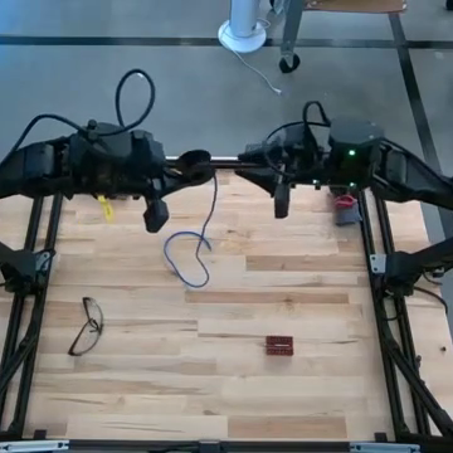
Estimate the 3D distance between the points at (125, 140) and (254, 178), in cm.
23.1
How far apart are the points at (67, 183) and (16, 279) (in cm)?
44.2
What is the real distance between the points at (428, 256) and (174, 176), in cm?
55.6
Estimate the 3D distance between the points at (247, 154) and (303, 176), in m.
0.109
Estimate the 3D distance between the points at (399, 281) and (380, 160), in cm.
41.3
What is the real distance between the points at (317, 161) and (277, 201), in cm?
10.0
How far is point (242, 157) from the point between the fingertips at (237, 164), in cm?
1.6
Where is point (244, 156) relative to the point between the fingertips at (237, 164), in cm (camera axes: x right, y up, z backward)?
1.3, 1.3, -0.1
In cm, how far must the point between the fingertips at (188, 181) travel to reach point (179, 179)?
2.2
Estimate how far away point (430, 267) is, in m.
0.843
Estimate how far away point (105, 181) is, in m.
0.624
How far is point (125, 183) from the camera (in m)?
0.642
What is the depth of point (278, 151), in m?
0.692
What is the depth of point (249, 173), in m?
0.678
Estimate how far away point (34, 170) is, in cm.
56.9
